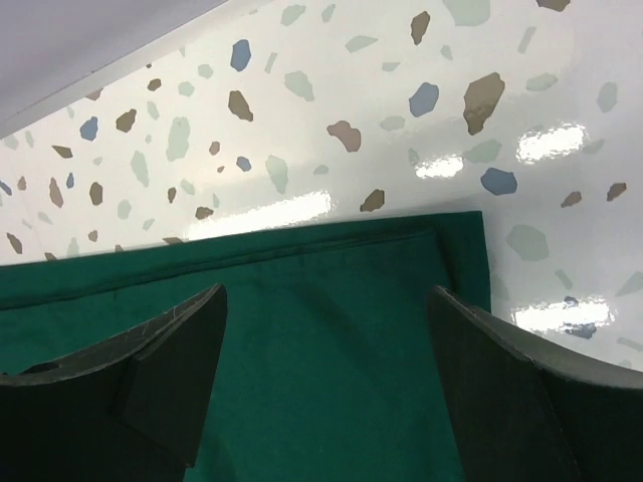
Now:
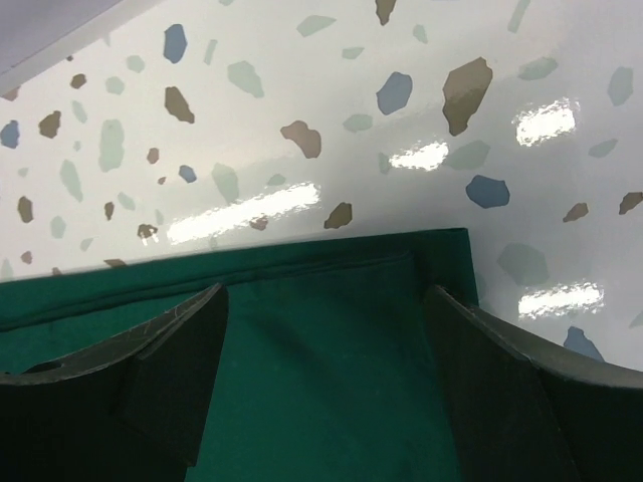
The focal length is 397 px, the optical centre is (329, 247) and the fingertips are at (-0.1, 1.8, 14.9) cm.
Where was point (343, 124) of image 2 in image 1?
[380, 124]
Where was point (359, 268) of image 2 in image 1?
[390, 243]
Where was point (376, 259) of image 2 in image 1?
[404, 236]
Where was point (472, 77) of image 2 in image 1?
[488, 88]
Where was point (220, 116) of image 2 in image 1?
[275, 116]
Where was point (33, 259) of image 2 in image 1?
[99, 237]
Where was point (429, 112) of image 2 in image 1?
[452, 116]
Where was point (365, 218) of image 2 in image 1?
[395, 203]
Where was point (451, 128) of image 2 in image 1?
[470, 128]
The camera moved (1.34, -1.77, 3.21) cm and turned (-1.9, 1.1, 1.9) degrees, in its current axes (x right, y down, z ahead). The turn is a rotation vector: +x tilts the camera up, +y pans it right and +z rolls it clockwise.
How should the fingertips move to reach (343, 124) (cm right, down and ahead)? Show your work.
Match in image 1: (380, 124)
Lens distortion: small
Without the rotation = (380, 124) rotated by (1.9, -1.1, -1.9) degrees = (368, 108)
Disparity in x = 368 - 343 = 25 px
Pixels from centre = 368 - 329 = 39 px
Depth = (focal length × move right - pixels from centre × move ahead) / disparity = (397 × 1.34 - 39 × 3.21) / 25 = (531.98 - 125.19) / 25 = 406.79 / 25 = 16.3 cm
Right of the camera = (x - centre x) × depth / focal length = (343 - 329) × 16.3 / 397 = 0.6 cm
Down from the camera = (y - centre y) × depth / focal length = (124 - 247) × 16.3 / 397 = -5.1 cm
Offset = (right, down, depth) - fingertips = (0.6, -5.1, 16.3) - (-0.1, 1.8, 14.9) = (0.7, -6.9, 1.4) cm
Between the fingers? no
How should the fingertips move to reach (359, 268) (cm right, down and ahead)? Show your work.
Match in image 1: (390, 243)
Lens distortion: small
Without the rotation = (390, 243) rotated by (1.9, -1.1, -1.9) degrees = (382, 228)
Disparity in y = 228 - 268 = -40 px
Pixels from centre = 228 - 247 = -19 px
Depth = (focal length × move down - pixels from centre × move ahead) / disparity = (397 × (-1.77) - (-19) × 3.21) / (-40) = (-702.69 - (-60.99)) / (-40) = -641.7 / (-40) = 16.0 cm
Right of the camera = (x - centre x) × depth / focal length = (359 - 329) × 16.0 / 397 = 1.2 cm
Down from the camera = (y - centre y) × depth / focal length = (268 - 247) × 16.0 / 397 = 0.8 cm
Offset = (right, down, depth) - fingertips = (1.2, 0.8, 16.0) - (-0.1, 1.8, 14.9) = (1.3, -1.0, 1.1) cm
Between the fingers? maybe
